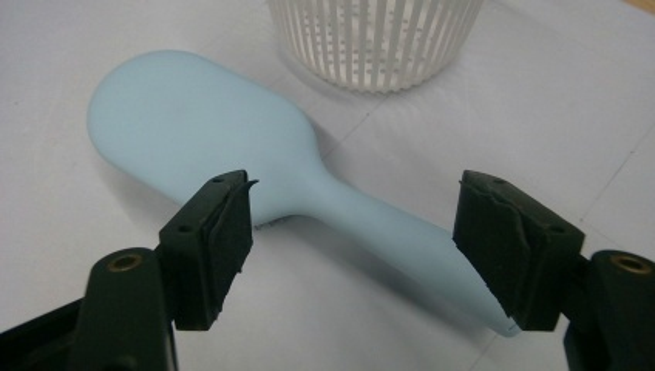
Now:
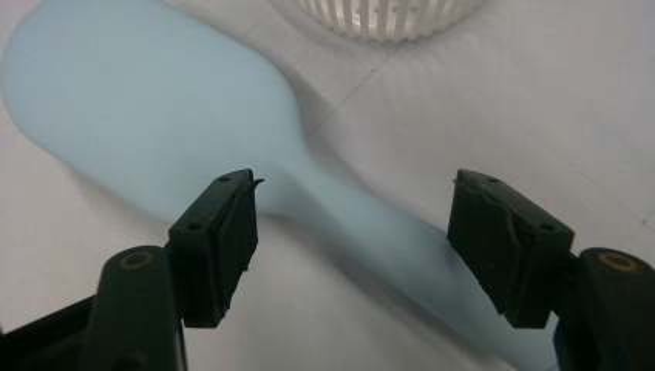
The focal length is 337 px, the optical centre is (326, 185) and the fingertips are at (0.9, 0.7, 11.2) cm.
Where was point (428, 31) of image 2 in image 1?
[408, 85]
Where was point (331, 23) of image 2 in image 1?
[335, 80]
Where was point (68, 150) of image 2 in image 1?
[132, 165]
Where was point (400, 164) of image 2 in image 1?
[395, 182]
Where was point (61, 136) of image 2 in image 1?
[127, 154]
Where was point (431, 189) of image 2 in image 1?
[421, 201]
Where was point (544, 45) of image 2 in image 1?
[494, 95]
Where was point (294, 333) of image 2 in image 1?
[312, 320]
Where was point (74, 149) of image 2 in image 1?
[138, 164]
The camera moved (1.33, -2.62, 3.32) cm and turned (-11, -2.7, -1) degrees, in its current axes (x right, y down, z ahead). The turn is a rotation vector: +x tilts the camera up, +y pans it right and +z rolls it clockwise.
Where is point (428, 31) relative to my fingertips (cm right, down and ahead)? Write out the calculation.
In image 1: (408, 85)
Lens distortion: small
Without the rotation = (408, 85) rotated by (11, 2.7, 1) degrees = (435, 9)
Disparity in y = 9 - 31 = -22 px
Pixels from centre = 9 - 185 = -176 px
Depth = (focal length * move down - pixels from centre * move ahead) / disparity = (337 * (-2.62) - (-176) * 3.32) / (-22) = (-882.94 - (-584.32)) / (-22) = -298.62 / (-22) = 13.6 cm
Right of the camera = (x - centre x) * depth / focal length = (428 - 326) * 13.6 / 337 = 4.1 cm
Down from the camera = (y - centre y) * depth / focal length = (31 - 185) * 13.6 / 337 = -6.2 cm
From the fingertips = (right, down, depth) - fingertips = (4.1, -6.2, 13.6) - (0.9, 0.7, 11.2) = (3.2, -6.9, 2.4) cm
Would the fingertips close on that exact spot? no
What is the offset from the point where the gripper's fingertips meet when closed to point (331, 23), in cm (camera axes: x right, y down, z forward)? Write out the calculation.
In image 1: (335, 80)
Lens distortion: small
Without the rotation = (335, 80) rotated by (11, 2.7, 1) degrees = (355, 3)
Disparity in x = 355 - 331 = 24 px
Pixels from centre = 355 - 326 = 29 px
Depth = (focal length * move right - pixels from centre * move ahead) / disparity = (337 * 1.33 - 29 * 3.32) / 24 = (448.21 - 96.28) / 24 = 351.93 / 24 = 14.7 cm
Right of the camera = (x - centre x) * depth / focal length = (331 - 326) * 14.7 / 337 = 0.2 cm
Down from the camera = (y - centre y) * depth / focal length = (23 - 185) * 14.7 / 337 = -7.1 cm
From the fingertips = (right, down, depth) - fingertips = (0.2, -7.1, 14.7) - (0.9, 0.7, 11.2) = (-0.7, -7.8, 3.5) cm
Would the fingertips close on that exact spot? no
